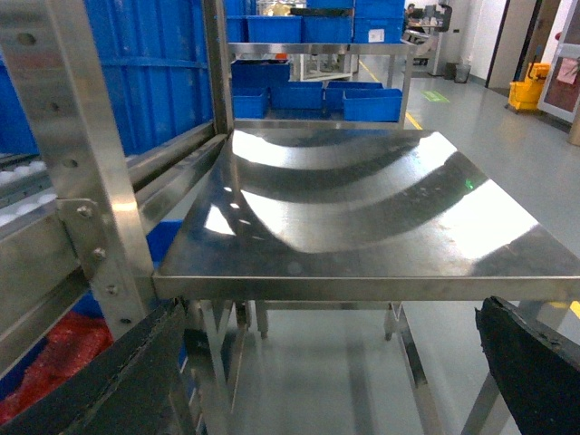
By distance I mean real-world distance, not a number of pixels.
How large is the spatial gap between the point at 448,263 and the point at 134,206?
37.7 cm

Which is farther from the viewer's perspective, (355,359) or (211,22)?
(355,359)

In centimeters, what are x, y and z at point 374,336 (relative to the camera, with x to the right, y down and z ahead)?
(29.7, 42.2, 138.6)

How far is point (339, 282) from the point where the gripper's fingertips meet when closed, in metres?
0.341

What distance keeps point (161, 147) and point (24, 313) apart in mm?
388

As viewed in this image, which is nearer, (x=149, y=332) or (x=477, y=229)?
(x=149, y=332)

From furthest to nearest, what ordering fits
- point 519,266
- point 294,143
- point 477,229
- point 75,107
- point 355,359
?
1. point 355,359
2. point 294,143
3. point 477,229
4. point 519,266
5. point 75,107

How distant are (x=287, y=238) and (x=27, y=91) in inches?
12.78

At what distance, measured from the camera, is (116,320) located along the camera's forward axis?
1.404 feet

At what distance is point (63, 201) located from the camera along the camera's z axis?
0.342m

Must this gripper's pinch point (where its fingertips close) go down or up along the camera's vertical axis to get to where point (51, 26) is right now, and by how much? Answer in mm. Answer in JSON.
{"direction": "up", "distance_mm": 169}

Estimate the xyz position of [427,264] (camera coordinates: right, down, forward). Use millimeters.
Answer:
(164, 48, 457)

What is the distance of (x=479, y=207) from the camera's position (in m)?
0.585

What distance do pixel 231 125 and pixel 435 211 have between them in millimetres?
602

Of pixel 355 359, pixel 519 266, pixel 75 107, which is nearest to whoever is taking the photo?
pixel 75 107

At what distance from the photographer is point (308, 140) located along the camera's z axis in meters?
0.906

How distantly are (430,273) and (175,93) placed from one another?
64.6 centimetres

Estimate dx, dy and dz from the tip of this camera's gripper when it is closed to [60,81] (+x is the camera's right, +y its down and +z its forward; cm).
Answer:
(-19.5, -13.7, 18.4)

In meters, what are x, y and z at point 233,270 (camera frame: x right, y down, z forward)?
(-0.078, 0.055, 0.449)

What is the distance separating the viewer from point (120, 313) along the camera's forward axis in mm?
423

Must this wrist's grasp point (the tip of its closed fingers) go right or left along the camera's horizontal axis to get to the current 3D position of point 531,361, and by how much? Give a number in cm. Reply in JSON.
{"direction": "right", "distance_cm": 4.3}

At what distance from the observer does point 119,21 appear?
59.7 centimetres

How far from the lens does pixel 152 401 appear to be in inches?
3.26

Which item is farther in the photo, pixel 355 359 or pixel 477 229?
pixel 355 359

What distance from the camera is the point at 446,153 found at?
2.679 feet

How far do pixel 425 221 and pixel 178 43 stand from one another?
2.128 ft

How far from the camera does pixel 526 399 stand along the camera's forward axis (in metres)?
0.082
